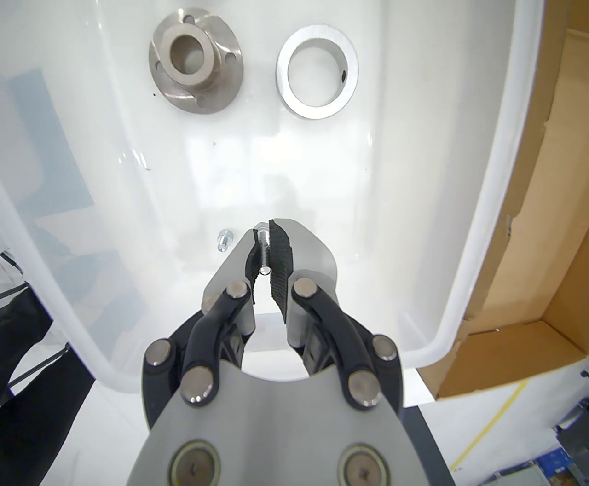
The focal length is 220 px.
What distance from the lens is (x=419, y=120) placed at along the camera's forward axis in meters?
0.154

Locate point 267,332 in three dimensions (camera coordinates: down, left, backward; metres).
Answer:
(0.064, 0.010, -0.147)

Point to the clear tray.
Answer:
(501, 183)

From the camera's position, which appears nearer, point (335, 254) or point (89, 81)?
point (89, 81)

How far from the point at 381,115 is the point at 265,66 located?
0.086 metres

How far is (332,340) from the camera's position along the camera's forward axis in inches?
2.71

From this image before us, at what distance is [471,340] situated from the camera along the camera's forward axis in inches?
9.66

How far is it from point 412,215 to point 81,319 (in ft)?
0.780

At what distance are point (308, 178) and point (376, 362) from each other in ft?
0.442

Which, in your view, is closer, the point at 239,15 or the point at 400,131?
the point at 239,15

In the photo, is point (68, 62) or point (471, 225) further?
point (68, 62)

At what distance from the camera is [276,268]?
0.119m

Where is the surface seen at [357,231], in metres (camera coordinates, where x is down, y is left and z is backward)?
(-0.005, -0.067, -0.195)

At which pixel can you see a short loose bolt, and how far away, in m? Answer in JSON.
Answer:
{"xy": [223, 240], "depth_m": 0.180}

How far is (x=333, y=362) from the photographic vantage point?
67 millimetres

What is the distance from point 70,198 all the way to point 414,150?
27.1 centimetres

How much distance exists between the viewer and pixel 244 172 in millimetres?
166

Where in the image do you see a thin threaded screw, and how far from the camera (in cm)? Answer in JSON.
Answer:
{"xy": [262, 250], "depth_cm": 12.6}

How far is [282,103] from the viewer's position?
146mm

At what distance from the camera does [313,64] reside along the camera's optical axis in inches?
5.37

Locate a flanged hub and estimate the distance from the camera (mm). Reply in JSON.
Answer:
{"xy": [196, 64], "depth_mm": 125}
